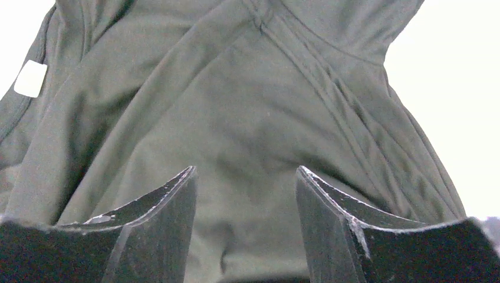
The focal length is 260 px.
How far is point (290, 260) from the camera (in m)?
0.183
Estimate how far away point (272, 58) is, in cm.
19.7
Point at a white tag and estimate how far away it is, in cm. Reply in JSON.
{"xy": [30, 78], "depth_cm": 20.5}
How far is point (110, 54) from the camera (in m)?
0.203
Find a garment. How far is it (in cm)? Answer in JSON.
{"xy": [234, 88], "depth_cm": 19.8}
